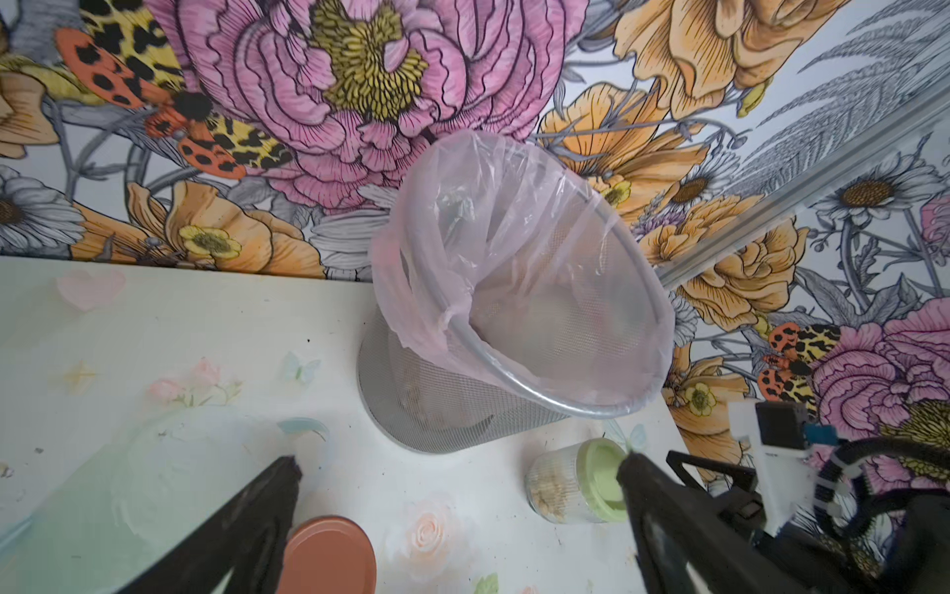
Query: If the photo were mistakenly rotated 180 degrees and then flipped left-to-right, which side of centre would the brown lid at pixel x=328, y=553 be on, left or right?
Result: left
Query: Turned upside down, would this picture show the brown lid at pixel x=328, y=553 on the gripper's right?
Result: yes
